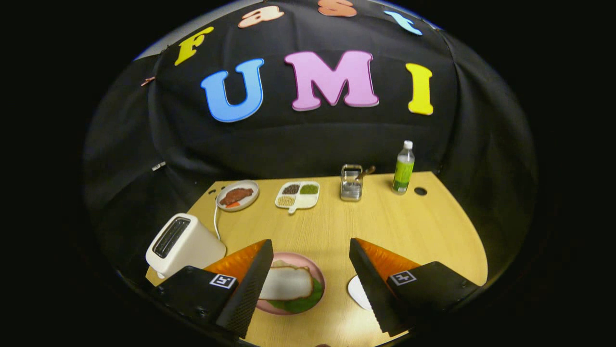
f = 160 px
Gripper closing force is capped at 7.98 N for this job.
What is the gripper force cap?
7.98 N
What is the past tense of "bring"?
Brought
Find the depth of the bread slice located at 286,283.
26.0 cm
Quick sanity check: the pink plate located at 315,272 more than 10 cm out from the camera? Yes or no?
yes
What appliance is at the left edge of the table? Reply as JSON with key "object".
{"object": "toaster"}
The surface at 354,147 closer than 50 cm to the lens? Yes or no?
no
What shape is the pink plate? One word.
Round
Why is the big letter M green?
It's not green; it's pinkish purple.
